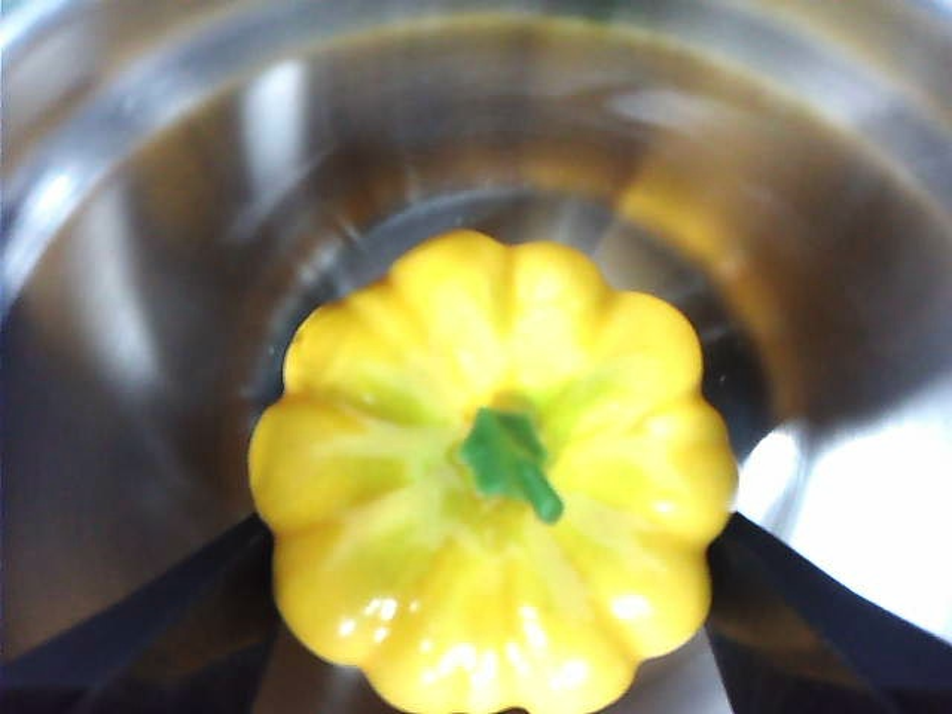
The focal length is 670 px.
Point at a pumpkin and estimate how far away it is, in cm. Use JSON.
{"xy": [491, 463], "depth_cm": 8.6}
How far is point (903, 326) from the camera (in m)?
0.129
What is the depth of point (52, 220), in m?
0.108
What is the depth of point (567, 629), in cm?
8.6
